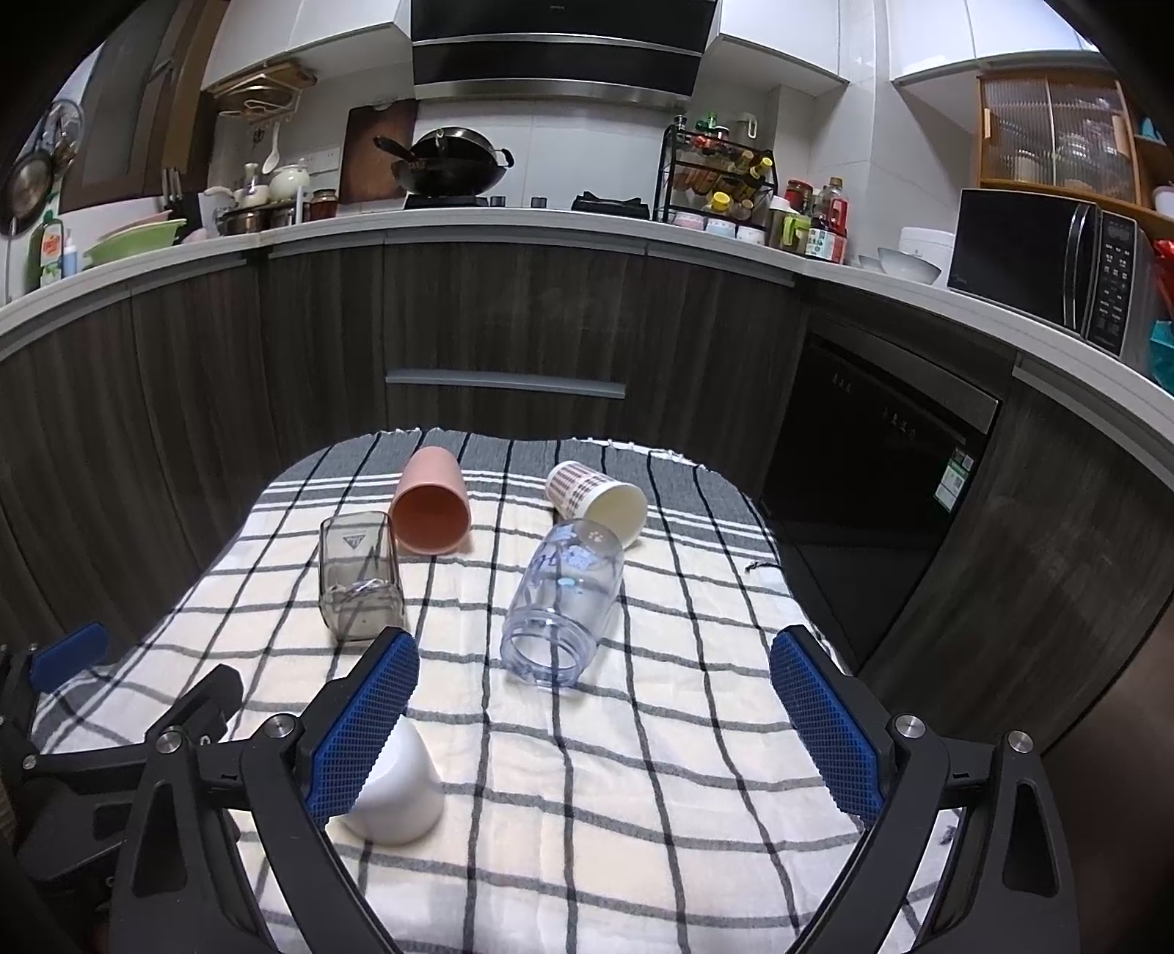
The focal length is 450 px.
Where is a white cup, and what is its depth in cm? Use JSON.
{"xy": [580, 492], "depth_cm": 40.9}
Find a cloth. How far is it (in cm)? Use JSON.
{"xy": [650, 806], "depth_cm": 22.2}
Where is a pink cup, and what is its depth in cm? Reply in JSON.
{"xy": [430, 514], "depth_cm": 40.2}
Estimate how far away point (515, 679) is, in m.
0.294
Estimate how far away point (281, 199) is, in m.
0.985
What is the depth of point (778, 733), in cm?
27.0
